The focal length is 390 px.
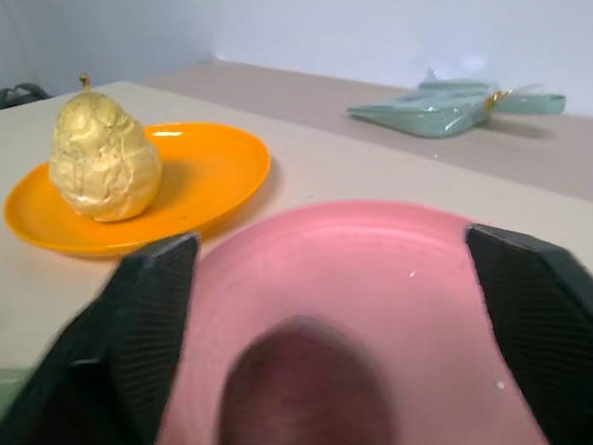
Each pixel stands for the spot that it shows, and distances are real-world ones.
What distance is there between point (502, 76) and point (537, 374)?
469 mm

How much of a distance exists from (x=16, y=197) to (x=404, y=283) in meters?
0.279

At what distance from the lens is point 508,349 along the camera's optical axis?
0.082m

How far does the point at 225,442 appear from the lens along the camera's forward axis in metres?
0.137

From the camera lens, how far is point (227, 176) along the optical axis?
32.3 centimetres

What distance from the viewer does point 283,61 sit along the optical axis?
0.653 m

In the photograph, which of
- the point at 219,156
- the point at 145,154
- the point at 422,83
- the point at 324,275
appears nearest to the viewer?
the point at 324,275

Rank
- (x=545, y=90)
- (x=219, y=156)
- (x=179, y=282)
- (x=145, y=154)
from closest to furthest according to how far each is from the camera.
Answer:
1. (x=179, y=282)
2. (x=145, y=154)
3. (x=219, y=156)
4. (x=545, y=90)

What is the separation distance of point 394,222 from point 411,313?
2.54 inches

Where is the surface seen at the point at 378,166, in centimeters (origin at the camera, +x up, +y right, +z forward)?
(4.8, 7.1, 33.9)

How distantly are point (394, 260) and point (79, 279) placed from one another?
0.606ft

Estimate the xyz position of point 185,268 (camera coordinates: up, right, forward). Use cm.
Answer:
(-1.0, -2.5, 8.9)

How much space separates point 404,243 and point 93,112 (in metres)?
0.207

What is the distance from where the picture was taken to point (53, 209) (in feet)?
0.941

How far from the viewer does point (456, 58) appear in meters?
0.476

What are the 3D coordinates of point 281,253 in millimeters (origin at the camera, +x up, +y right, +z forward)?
(-18, -9, 229)

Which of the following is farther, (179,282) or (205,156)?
(205,156)

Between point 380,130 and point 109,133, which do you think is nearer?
point 109,133

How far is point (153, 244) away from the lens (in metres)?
0.086

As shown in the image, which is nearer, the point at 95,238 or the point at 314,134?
the point at 95,238

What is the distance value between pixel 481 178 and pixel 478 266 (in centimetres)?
24.7

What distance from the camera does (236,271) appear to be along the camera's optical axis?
0.215 m

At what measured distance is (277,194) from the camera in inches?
11.87
